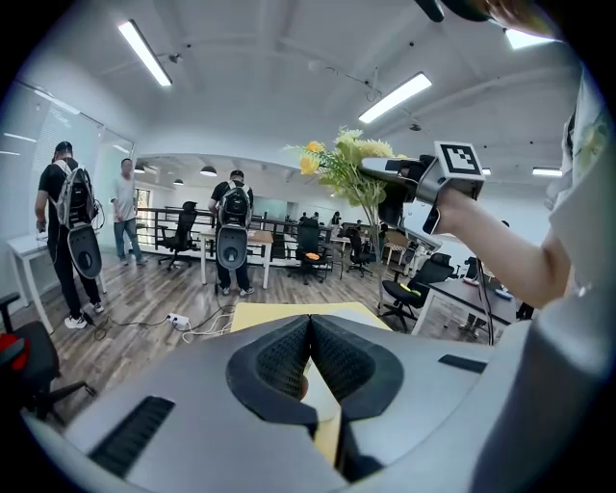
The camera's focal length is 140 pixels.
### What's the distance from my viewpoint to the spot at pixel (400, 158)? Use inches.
Around 7.2 in

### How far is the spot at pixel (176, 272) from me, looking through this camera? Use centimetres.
Around 206.3 cm

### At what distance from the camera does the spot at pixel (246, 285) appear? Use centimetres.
Around 192.2 cm

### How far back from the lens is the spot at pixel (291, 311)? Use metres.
Around 0.601 m

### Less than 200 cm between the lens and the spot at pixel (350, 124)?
No

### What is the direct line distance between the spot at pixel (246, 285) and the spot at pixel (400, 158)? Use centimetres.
Around 212.8 cm

